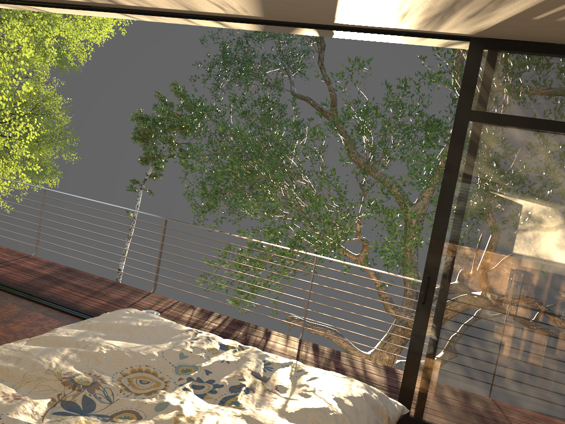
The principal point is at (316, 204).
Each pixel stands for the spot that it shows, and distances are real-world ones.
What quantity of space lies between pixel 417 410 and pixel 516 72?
2137 mm

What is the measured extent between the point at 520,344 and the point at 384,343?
938 cm

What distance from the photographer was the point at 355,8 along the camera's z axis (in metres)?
2.54

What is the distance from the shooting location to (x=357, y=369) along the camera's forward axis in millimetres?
3942

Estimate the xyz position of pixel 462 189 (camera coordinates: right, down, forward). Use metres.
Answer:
(0.89, -0.09, 2.96)

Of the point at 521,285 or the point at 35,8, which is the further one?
the point at 35,8

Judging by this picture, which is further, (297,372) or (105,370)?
(297,372)

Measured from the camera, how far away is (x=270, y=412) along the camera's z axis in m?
1.88

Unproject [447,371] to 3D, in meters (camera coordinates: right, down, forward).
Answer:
(0.80, 1.02, 2.99)

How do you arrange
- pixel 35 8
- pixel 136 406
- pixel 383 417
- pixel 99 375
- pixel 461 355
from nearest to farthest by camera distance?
pixel 136 406, pixel 99 375, pixel 383 417, pixel 461 355, pixel 35 8

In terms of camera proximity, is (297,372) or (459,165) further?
(459,165)

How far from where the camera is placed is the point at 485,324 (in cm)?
292

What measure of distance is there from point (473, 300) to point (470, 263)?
223 millimetres

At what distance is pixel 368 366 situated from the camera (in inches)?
159

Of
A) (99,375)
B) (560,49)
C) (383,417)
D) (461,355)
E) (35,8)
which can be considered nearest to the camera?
(99,375)

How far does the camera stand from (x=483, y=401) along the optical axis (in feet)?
9.58

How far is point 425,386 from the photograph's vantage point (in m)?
3.04

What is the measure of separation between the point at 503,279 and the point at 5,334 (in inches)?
132

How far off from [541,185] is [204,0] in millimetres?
2267

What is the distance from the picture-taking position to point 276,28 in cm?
386

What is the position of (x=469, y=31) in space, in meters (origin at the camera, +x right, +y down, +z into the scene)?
(0.87, -0.98, 2.76)

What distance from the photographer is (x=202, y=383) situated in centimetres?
202

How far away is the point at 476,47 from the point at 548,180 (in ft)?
2.92
